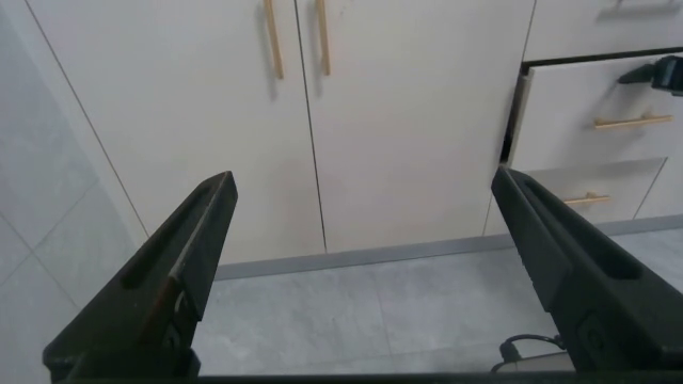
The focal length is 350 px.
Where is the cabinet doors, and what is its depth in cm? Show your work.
Location: (299, 117)
Edge pixels: (97, 137), (306, 111)
Size in the image = sqrt((306 - 97)**2 + (137 - 111)**2) = 211 px
Physical size ~ 39.5 cm
Distance from the camera = focal length * physical size / size in the image = 350 * 39.5 / 211 = 65.5 cm
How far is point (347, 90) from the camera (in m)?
0.661
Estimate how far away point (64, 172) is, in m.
0.605
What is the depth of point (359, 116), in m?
0.696
